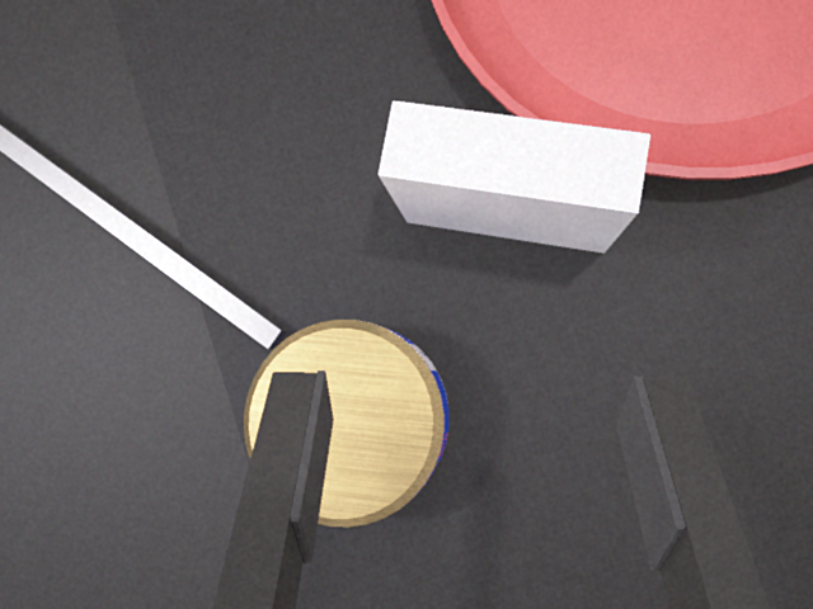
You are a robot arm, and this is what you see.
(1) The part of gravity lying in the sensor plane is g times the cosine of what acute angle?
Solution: approximately 79 degrees
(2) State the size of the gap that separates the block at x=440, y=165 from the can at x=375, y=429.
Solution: approximately 5.1 cm
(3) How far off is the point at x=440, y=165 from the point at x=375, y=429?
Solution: approximately 10.8 cm
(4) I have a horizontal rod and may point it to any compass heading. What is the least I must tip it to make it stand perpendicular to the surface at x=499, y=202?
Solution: approximately 0 degrees
